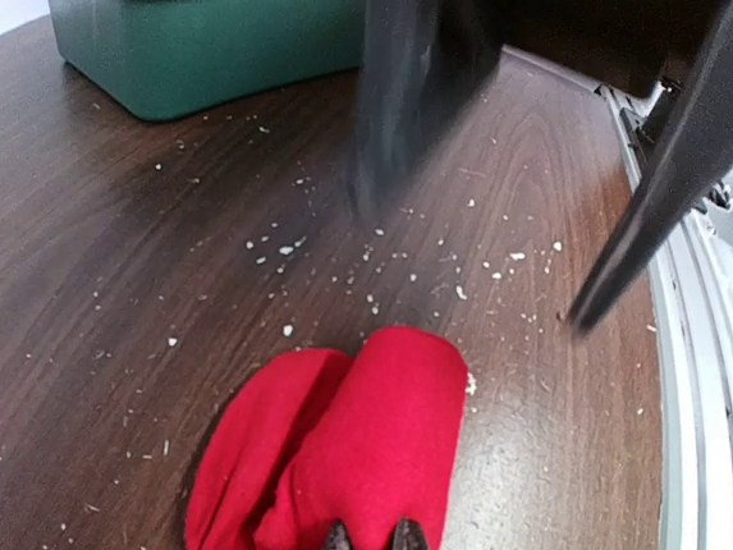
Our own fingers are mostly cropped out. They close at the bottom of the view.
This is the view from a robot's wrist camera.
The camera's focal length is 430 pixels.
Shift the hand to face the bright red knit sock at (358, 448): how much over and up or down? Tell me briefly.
Just 0.1 inches left and 0.9 inches up.
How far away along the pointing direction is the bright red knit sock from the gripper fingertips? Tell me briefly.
Approximately 0.3 inches.
